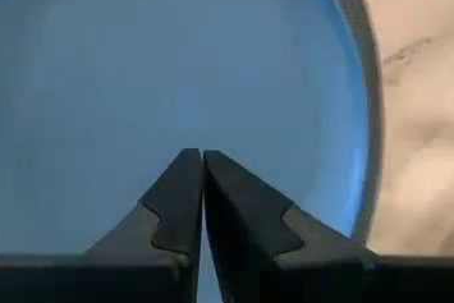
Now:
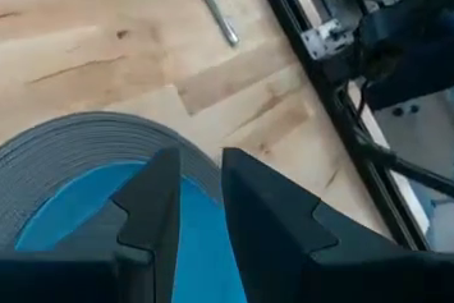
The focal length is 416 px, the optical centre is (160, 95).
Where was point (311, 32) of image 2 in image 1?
out of view
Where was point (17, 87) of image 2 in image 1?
out of view
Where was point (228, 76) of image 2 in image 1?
out of view
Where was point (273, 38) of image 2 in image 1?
out of view
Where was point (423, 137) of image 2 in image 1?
out of view
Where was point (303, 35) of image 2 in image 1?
out of view
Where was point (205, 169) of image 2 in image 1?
out of view
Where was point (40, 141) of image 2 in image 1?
out of view
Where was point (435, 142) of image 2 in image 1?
out of view
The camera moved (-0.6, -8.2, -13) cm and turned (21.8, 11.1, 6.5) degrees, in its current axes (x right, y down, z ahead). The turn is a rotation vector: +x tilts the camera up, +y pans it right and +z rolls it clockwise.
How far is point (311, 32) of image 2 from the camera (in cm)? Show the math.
In image 1: out of view, so can't triangulate
Estimated depth ≈ 73.7 cm
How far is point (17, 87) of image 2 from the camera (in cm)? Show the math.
In image 1: out of view, so can't triangulate
Estimated depth ≈ 35.9 cm
